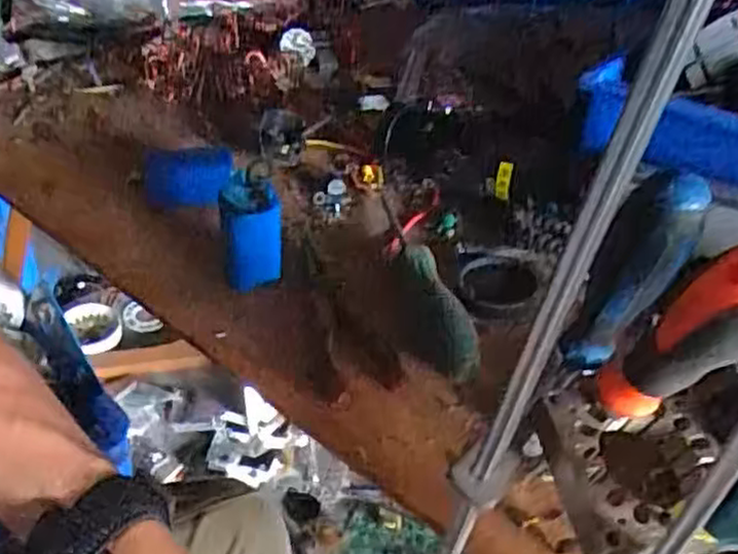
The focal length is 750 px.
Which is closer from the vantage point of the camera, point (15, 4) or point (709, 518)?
point (709, 518)

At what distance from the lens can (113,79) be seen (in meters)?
0.729

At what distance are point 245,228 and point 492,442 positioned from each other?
0.774 ft

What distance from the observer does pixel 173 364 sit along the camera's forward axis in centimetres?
140.1

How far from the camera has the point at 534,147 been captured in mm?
569

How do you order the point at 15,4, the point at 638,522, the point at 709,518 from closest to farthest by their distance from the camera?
the point at 709,518 < the point at 638,522 < the point at 15,4

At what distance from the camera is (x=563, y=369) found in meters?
0.386

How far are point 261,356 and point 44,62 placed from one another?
1.534ft

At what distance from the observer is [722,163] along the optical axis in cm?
53.2

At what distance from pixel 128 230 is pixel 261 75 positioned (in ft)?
0.719

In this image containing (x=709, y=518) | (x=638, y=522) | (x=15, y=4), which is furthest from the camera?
(x=15, y=4)

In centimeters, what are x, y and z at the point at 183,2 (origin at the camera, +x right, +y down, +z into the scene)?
(-20.0, -29.0, 79.0)

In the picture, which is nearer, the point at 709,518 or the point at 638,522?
the point at 709,518

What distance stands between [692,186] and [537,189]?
244mm

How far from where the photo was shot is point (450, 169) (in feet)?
1.992

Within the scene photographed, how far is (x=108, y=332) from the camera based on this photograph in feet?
4.760

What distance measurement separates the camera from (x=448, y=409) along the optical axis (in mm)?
461

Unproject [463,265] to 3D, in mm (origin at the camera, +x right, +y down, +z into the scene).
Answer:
(62, -7, 546)

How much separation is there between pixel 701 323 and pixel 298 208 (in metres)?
0.360

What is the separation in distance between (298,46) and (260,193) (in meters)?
0.325

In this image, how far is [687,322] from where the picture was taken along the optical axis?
0.947ft

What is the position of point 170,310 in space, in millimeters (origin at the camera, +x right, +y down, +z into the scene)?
(-140, 24, 506)
